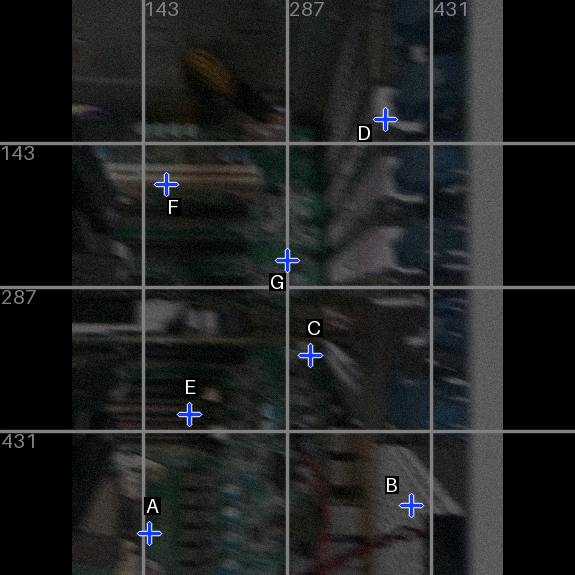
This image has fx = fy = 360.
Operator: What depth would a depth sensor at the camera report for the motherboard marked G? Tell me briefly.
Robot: Depth: 21.0 cm.
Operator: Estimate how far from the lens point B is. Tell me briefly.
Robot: The depth is 12.1 cm.
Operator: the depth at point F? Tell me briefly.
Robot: Approximately 20.3 cm.
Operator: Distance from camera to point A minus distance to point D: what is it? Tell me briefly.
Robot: The gap is 9.7 cm.
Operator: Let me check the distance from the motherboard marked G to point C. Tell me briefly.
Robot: I get 5.7 cm.
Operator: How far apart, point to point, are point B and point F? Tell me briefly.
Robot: Roughly 19.3 cm.
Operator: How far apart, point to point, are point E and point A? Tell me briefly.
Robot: About 7.4 cm, straight-line.
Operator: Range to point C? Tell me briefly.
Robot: 20.8 cm.
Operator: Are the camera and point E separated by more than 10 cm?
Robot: Yes
